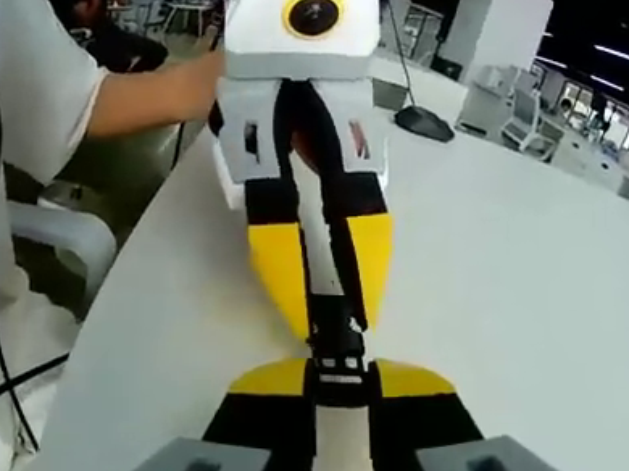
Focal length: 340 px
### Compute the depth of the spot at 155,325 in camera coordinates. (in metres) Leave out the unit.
0.13

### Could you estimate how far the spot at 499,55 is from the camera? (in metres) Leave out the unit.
3.84

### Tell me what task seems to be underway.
Two grippers seem to be handling a black buckle-like piece on a strap together, perhaps to fasten or unfasten it.

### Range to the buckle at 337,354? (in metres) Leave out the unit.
0.13

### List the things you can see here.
Two grippers with yellow and black fingers, a black buckle-like piece, a pale strap, a white table, a person's arm, a black object with a cable, and chairs.

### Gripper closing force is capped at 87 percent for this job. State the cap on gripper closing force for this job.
The gripper closing force is capped at 87 percent.

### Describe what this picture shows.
Two grippers with yellow and black fingers face each other over a white table, with a black buckle-like piece on a pale strap between them and an office-like room behind.

